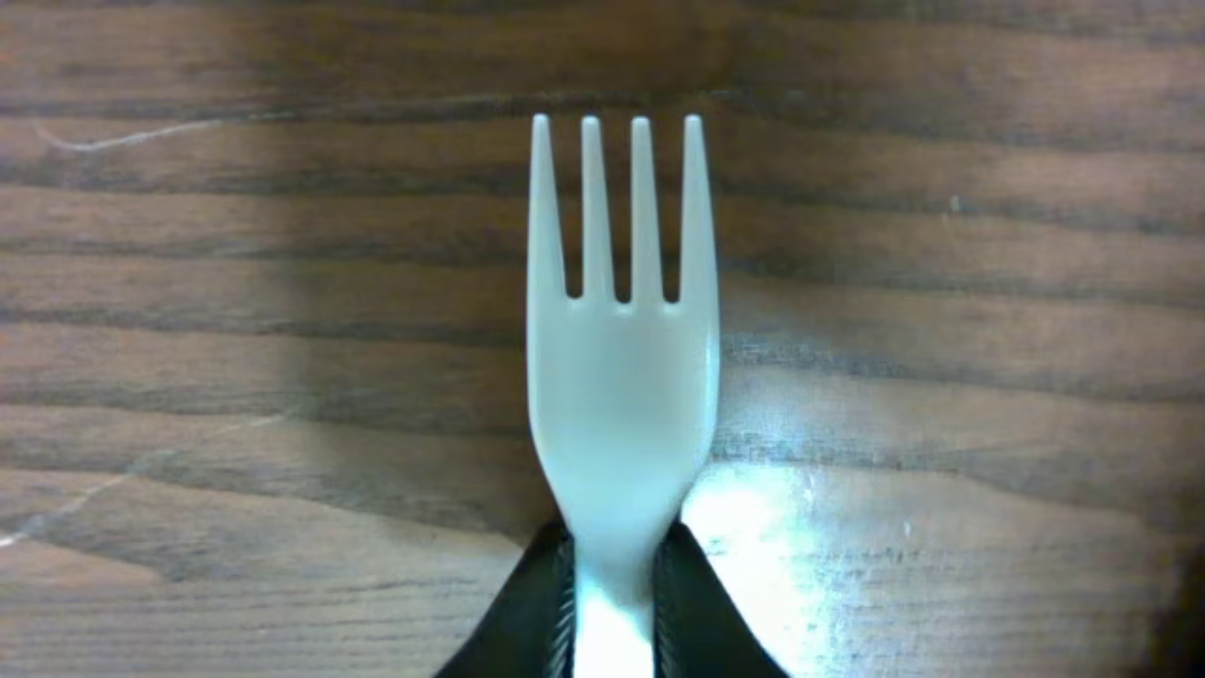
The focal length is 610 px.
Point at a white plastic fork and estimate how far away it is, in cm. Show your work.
Position in the image: (622, 356)
Endpoints: (530, 396), (716, 396)
Span in pixels = 716 - 530 = 186 px
Physical span ≈ 2.5 cm
Depth = focal length × physical span / span in pixels = 610 × 2.5 / 186 = 8.2 cm
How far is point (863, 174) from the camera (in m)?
0.076
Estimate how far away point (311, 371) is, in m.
0.085
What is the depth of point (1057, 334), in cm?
8.5
